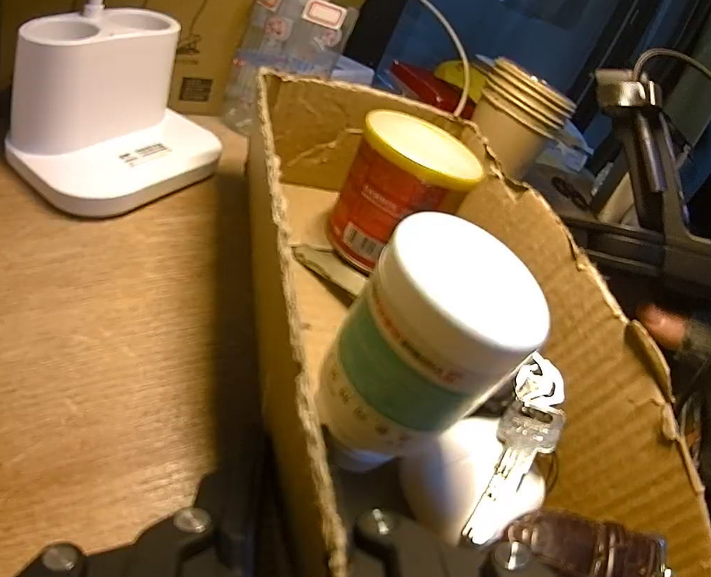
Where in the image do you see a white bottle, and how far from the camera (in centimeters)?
(426, 342), 8.5 centimeters

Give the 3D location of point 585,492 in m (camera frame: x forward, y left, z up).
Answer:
(0.138, -0.093, -0.074)

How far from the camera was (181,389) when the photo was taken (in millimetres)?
130

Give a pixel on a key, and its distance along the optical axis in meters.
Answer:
(518, 461), 0.129 meters

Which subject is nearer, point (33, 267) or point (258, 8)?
point (33, 267)

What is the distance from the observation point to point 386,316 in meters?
0.090

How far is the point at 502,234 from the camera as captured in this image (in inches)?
8.20

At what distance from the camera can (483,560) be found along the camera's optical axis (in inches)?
2.78

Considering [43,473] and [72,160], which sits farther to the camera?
[72,160]

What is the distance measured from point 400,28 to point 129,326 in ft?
8.156

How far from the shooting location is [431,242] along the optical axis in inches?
3.74

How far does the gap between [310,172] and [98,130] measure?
0.115 meters

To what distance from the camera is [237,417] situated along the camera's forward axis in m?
0.132

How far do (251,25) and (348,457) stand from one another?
250 millimetres

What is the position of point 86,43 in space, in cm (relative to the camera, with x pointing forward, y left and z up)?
(14.0, 11.0, 11.2)

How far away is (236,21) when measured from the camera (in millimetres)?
233

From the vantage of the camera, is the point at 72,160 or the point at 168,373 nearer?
the point at 168,373

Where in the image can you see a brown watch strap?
(595, 556)

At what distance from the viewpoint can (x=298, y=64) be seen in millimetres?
236

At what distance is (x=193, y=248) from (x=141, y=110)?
3.63 inches

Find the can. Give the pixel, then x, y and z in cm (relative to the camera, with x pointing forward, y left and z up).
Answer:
(391,187), at (17.8, -1.6, 4.2)

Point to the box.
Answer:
(286, 328)
